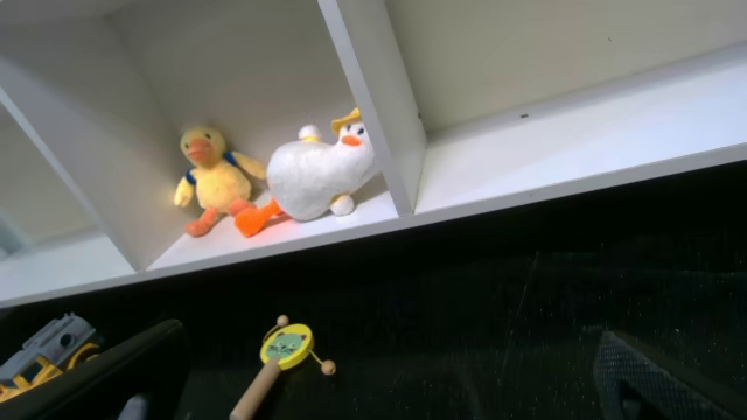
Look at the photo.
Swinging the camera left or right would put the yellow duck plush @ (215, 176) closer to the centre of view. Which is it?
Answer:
left
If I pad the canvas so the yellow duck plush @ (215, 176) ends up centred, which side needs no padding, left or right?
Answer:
right
